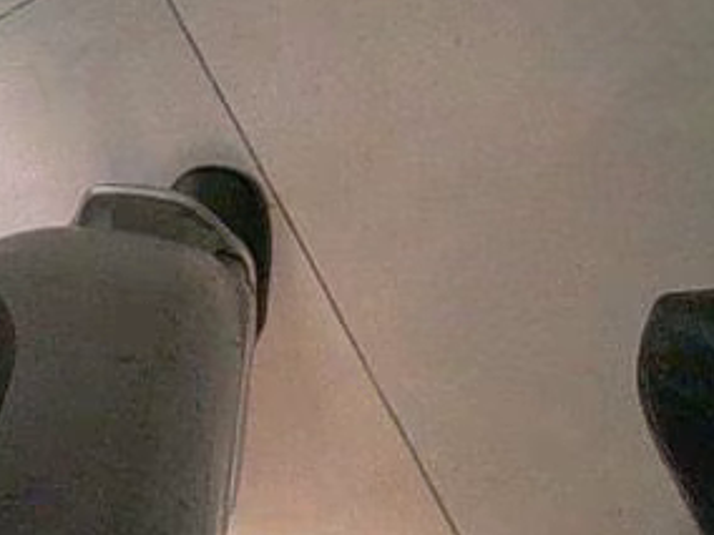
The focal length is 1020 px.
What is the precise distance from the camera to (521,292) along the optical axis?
0.622m

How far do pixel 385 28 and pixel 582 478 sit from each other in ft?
0.972

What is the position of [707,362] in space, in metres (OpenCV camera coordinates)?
(0.030, 0.008, 0.092)

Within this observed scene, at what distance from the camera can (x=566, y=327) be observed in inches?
24.76

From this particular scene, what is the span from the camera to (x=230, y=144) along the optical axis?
0.591m

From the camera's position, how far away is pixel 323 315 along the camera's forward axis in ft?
2.002

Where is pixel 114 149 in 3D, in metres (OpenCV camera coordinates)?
(-0.141, -0.069, 0.585)

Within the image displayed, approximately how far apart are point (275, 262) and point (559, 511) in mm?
233

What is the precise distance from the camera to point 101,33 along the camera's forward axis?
22.66 inches

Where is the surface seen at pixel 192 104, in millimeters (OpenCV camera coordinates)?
(-96, -94, 586)

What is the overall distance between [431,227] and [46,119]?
23.3 centimetres

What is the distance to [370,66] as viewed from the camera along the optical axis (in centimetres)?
59.2

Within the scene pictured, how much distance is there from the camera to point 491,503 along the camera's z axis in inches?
25.19

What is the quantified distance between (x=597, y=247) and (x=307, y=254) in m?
0.170

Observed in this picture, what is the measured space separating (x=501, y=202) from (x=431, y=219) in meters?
0.042

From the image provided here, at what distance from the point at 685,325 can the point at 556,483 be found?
0.570 meters

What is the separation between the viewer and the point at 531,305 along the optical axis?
0.624 meters

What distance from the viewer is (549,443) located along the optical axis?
2.103 feet
